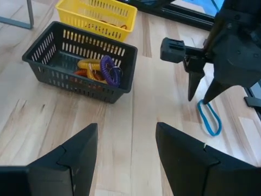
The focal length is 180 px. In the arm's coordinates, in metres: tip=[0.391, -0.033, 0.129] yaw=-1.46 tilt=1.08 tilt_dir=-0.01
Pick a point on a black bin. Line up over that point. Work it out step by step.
Black bin: pixel (80, 61)
Where the gripper would land: (97, 189)
Offset right in the picture ≈ -0.045 m
Offset up in the picture ≈ 0.193 m
Picture right, in the arm's axes = (cos(yaw), sin(yaw)) = (cos(-1.46), sin(-1.46)) = (0.111, -0.994)
Picture up, in the arm's axes = (-sin(yaw), cos(yaw)) = (0.994, 0.111)
Move = offset right × picture right + offset up × picture up = -0.045 × (0.111, -0.994) + 0.193 × (0.994, 0.111) = (0.187, 0.066) m
Target = tip + move = (0.391, -0.033) + (0.187, 0.066) = (0.578, 0.033) m
Length of the move = √(0.187² + 0.066²) = 0.198 m
Lined up before the move (within 0.02 m)? 0.198 ≥ 0.02, so no
